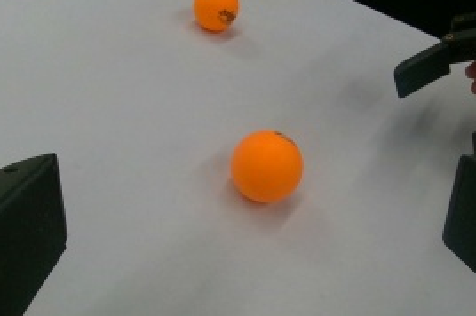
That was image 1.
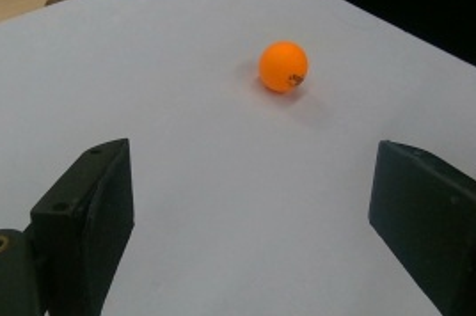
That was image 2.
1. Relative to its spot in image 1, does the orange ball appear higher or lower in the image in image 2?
higher
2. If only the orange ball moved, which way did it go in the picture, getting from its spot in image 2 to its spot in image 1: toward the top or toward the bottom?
toward the bottom
